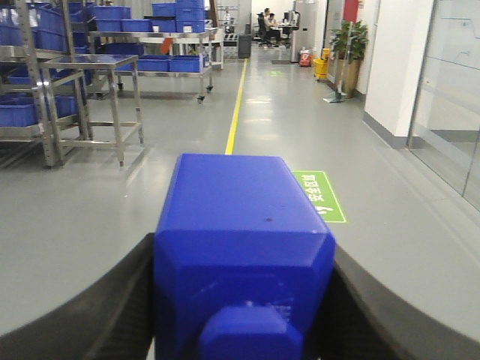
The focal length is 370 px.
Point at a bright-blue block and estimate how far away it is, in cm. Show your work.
Pixel: (236, 225)
Opposite edges: (154, 256), (334, 256)
Span in the image = 334 − 154 = 180 px
True span ≈ 4.6 cm
Distance = focal length × true span / span in the image = 370 × 4.6 / 180 = 9.5 cm
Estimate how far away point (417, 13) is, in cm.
291.6
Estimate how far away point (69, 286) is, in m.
1.60
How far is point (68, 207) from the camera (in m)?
2.25
